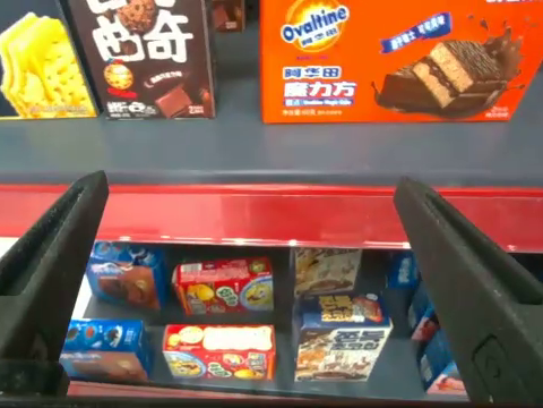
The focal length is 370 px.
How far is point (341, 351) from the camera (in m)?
0.454
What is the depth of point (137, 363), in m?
0.505
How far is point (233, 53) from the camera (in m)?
0.347
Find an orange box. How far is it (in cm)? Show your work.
Location: (419, 60)
Edge pixels: (261, 61), (541, 61)
Size in pixels = 541 - 261 = 280 px
Physical size ~ 15.9 cm
Depth = focal length * physical size / size in pixels = 370 * 15.9 / 280 = 21.0 cm
